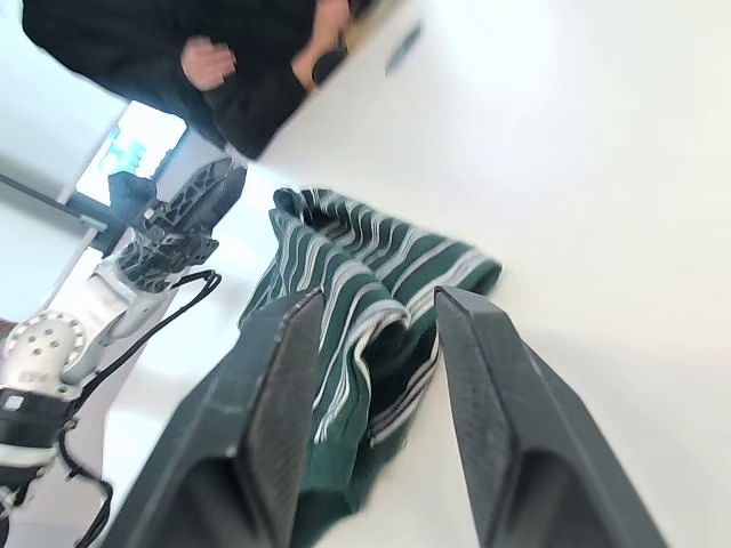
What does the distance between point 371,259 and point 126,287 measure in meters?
0.227

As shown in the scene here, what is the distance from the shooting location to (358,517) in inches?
5.83

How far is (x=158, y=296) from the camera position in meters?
0.313

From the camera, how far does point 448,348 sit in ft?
0.294

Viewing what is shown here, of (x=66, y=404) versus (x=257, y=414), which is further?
(x=66, y=404)

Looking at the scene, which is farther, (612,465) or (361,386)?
(361,386)

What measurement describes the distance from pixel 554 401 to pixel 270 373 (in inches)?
1.91

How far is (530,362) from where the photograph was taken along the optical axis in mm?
63

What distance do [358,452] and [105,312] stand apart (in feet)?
0.892

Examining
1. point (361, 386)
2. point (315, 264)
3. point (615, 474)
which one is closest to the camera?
point (615, 474)

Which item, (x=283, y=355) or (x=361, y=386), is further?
(x=361, y=386)

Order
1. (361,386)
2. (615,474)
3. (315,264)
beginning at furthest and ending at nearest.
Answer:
(315,264), (361,386), (615,474)

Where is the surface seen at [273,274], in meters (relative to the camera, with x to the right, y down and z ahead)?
(-0.097, -0.013, 0.345)

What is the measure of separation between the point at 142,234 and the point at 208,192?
0.066 m

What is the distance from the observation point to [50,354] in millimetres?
279

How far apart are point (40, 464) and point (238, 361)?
1.120 feet

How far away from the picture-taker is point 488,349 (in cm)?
6.4

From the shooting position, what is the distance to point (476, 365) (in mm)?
65

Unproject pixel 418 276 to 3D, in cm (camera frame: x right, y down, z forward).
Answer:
(2.5, -0.6, 17.6)

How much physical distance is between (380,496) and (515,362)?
11.2 centimetres

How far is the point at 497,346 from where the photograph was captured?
6.5 cm

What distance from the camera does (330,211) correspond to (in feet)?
0.965

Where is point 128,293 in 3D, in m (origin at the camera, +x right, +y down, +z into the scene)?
(-0.210, 0.005, 0.302)
